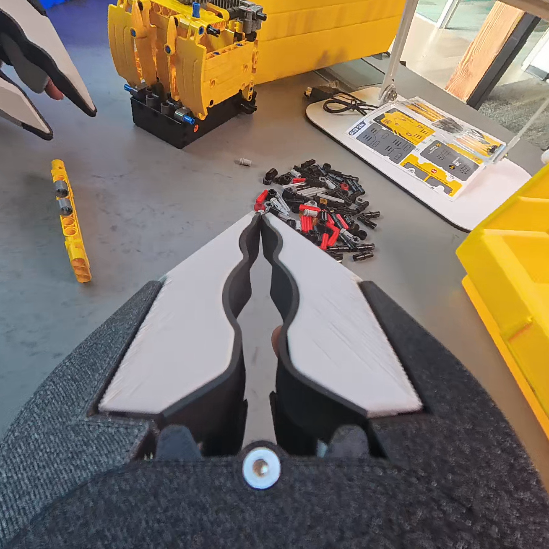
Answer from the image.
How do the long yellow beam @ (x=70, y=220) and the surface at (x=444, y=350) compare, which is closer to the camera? the surface at (x=444, y=350)
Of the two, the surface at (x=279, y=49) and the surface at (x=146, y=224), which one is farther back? the surface at (x=279, y=49)
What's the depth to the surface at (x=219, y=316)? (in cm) 8 centimetres
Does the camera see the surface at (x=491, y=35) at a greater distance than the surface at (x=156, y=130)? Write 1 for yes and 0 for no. 1
